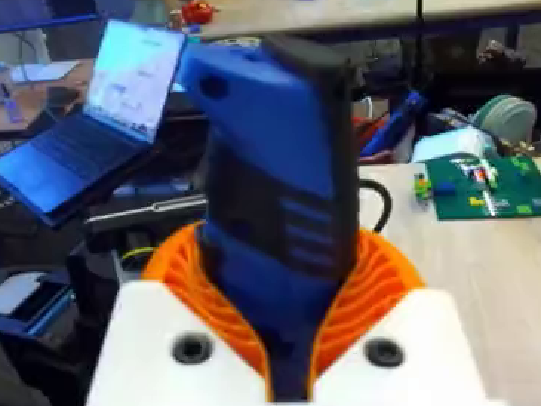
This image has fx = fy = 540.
Distance from camera to the surface at [478, 263]: does it exceed 40 cm? True or false? Answer: True
Distance from camera to the surface at [12, 340]: does it exceed 22 cm? True or false? Answer: True
Distance from camera to the surface at [495, 80]: does it exceed 120 cm? True or false? Answer: True
Distance from camera to the surface at [183, 0]: does it exceed 120 cm? True or false? Answer: True
